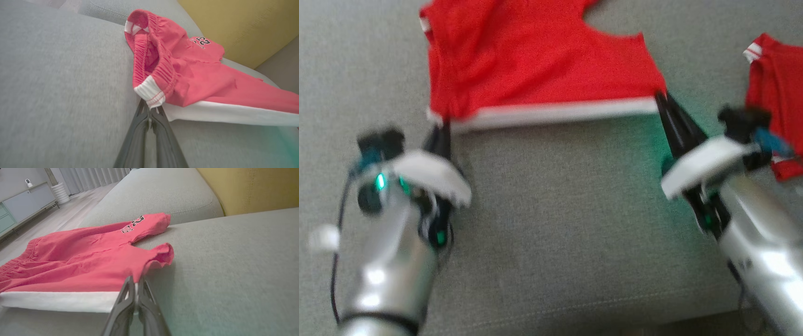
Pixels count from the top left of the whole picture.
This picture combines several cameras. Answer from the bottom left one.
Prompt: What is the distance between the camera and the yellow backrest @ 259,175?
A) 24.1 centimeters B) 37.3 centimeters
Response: B

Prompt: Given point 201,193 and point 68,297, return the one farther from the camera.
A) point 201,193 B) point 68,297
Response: A

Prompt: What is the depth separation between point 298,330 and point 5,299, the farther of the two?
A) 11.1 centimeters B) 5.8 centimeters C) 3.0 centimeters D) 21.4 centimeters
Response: B

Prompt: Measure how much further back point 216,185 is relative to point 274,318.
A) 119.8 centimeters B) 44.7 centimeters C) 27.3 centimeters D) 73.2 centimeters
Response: B

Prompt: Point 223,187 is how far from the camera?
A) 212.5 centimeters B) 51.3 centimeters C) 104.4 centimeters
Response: B

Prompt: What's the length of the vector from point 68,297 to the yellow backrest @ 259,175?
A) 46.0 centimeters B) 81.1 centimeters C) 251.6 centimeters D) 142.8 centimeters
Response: A

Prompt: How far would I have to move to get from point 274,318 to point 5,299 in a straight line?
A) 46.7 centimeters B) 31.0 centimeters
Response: B

